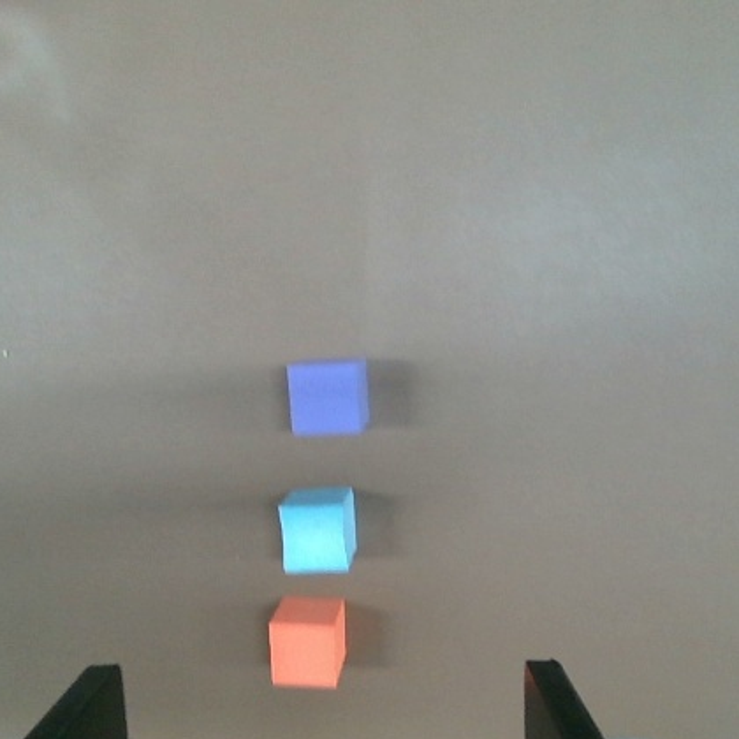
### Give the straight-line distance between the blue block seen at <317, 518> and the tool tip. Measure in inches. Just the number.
17.5

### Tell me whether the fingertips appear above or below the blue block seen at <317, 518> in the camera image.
below

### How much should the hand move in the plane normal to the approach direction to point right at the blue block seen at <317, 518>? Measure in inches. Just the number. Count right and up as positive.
-1.3, -2.9

